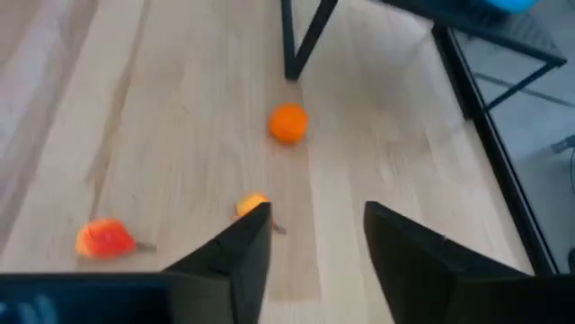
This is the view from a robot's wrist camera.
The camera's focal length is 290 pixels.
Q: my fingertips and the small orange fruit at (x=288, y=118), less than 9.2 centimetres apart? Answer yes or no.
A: no
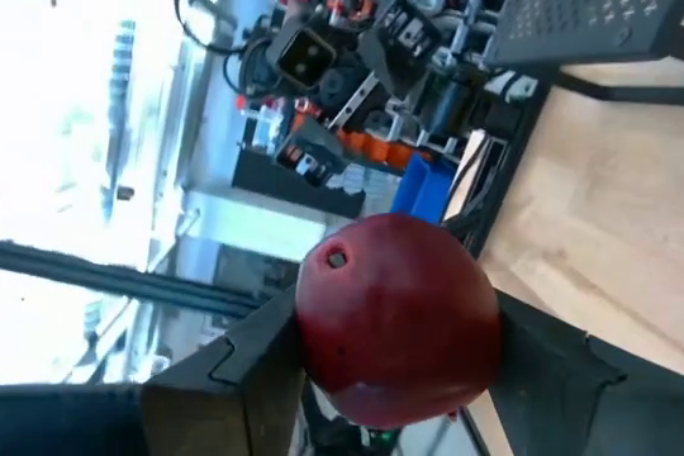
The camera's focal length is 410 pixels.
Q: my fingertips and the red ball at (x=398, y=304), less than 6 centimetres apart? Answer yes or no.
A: yes
